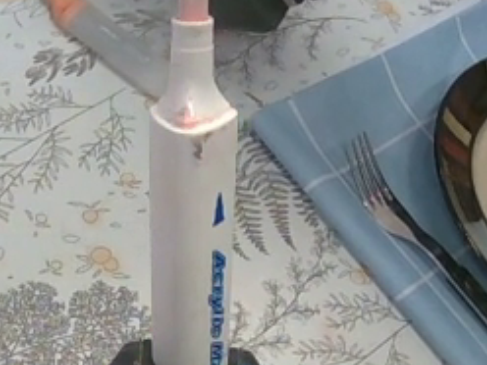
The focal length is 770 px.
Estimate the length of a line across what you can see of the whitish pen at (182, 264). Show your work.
Real span ≈ 1.1 cm
Edges: (152, 264), (228, 264)
Span in pixels = 228 - 152 = 76 px
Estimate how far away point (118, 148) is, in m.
0.45
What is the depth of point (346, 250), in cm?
45.5
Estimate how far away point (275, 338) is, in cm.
41.9
